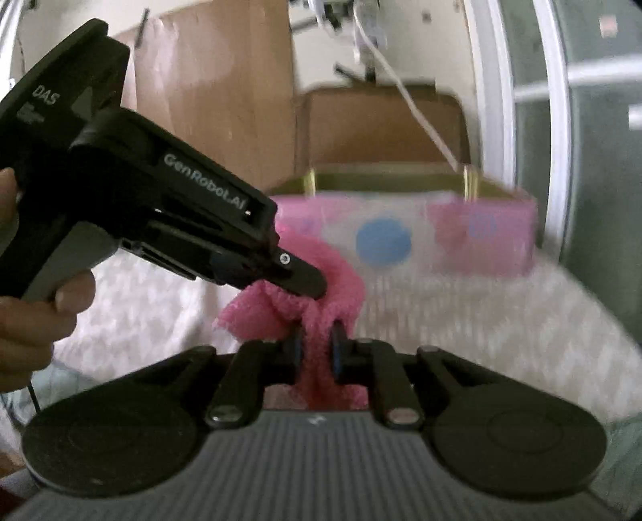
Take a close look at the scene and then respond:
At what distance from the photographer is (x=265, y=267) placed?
0.13 meters

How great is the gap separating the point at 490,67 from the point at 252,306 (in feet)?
2.17

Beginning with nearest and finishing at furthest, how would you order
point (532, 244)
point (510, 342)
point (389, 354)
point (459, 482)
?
point (459, 482) < point (389, 354) < point (510, 342) < point (532, 244)

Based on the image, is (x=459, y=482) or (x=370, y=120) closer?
(x=459, y=482)

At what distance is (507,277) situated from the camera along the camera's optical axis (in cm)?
23.4

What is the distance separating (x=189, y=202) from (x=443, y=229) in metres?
0.21

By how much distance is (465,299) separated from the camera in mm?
213

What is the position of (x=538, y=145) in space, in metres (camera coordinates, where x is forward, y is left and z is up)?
(0.394, -0.404, 0.197)

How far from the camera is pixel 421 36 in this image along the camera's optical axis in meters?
0.48

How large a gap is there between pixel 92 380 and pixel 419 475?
0.21 metres

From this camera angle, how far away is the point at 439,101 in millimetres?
505

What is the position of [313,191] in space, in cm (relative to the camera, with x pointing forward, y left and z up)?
(55.3, 0.5, 11.8)

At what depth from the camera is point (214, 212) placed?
93mm

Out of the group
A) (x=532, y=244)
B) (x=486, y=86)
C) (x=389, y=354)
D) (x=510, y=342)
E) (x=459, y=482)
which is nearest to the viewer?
(x=459, y=482)

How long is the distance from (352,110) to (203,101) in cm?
33.9

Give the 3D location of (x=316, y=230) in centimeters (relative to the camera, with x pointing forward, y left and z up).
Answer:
(26.6, 0.0, 2.1)

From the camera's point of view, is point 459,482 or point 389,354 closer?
point 459,482

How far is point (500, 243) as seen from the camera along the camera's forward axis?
22.6cm

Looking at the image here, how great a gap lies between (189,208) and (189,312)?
0.518ft

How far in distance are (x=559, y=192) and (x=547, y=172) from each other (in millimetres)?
104

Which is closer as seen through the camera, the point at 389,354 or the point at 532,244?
the point at 389,354

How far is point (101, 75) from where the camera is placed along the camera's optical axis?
0.09m

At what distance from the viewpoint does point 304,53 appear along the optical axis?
1.717 ft
